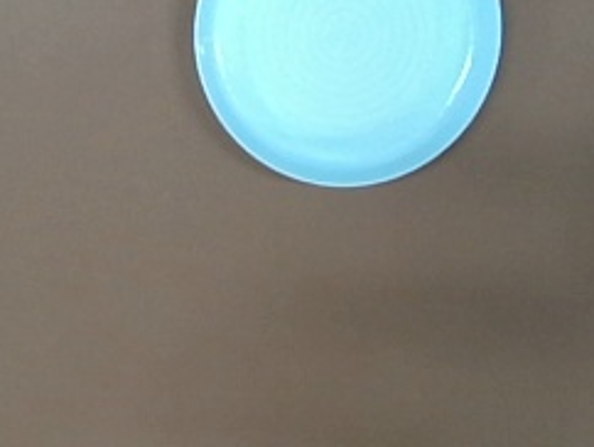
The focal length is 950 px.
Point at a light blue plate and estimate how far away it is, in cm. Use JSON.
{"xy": [349, 1], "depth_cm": 58.2}
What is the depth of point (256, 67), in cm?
59.3
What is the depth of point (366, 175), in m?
0.601
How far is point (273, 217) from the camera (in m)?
0.623
